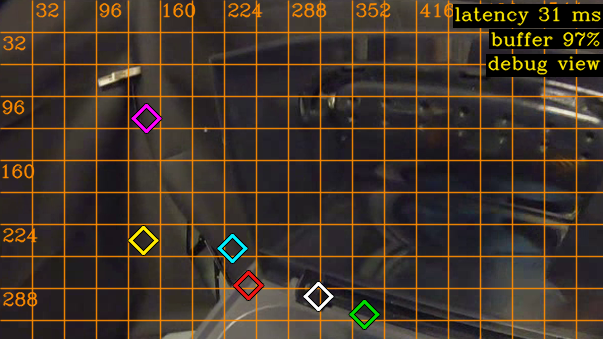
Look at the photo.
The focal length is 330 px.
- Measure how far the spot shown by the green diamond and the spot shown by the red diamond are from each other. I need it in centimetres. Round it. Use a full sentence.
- Going straight from the spot shown by the green diamond to the spot shown by the red diamond covers 12 centimetres.
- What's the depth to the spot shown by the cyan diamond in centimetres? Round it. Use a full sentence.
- The spot shown by the cyan diamond is at a depth of 96 centimetres.
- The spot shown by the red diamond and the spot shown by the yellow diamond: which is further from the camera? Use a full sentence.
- Of the spot shown by the red diamond and the spot shown by the yellow diamond, the one sitting further away is the spot shown by the yellow diamond.
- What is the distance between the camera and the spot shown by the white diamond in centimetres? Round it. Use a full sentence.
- The spot shown by the white diamond is at a depth of 26 centimetres.
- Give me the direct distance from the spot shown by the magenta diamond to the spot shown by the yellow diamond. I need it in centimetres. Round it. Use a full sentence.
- The direct distance between the spot shown by the magenta diamond and the spot shown by the yellow diamond works out to 42 centimetres.
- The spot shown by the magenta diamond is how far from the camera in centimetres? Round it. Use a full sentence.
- The z-distance from the camera to the spot shown by the magenta diamond is 79 centimetres.
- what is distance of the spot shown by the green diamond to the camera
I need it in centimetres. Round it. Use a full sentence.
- The photo places the spot shown by the green diamond at a depth of 24 centimetres.
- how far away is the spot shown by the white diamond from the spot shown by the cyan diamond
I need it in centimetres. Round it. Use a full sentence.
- The 3D distance between the spot shown by the cyan diamond and the spot shown by the white diamond comes to 75 centimetres.
